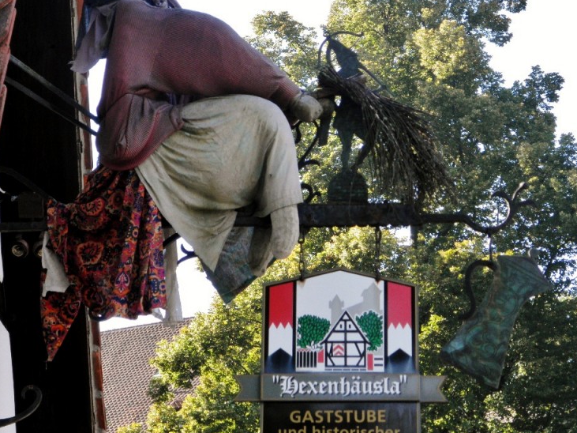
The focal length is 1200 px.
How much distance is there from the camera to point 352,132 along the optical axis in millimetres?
3882

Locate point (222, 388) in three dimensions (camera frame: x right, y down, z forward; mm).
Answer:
(-1030, 2665, 18722)

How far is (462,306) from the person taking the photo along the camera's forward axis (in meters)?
19.5

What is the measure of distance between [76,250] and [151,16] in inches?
29.5

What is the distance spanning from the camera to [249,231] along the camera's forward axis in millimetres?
3600

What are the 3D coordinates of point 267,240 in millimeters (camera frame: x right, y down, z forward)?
(-63, 71, 3558)

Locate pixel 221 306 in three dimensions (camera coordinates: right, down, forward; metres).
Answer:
(-1.09, 1.47, 19.57)

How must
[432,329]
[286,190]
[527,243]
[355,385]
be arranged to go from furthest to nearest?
[527,243] → [432,329] → [355,385] → [286,190]

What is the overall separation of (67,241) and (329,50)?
119 centimetres

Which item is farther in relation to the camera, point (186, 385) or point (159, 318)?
point (186, 385)

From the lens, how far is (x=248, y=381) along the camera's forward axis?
4.31 meters

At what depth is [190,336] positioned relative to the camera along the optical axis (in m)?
19.4

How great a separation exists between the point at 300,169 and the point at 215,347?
15229 mm

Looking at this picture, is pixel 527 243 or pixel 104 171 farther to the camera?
pixel 527 243

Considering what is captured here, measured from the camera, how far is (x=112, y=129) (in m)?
3.44

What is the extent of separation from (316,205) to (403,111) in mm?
461

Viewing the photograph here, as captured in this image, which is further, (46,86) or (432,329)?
(432,329)

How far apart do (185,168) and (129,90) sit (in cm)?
29

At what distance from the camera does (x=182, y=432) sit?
19.4 meters

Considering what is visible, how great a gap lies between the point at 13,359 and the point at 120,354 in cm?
3332

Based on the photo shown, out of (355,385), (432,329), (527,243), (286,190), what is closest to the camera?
(286,190)

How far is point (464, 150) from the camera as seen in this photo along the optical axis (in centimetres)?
2199

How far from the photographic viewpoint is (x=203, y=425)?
18837 millimetres
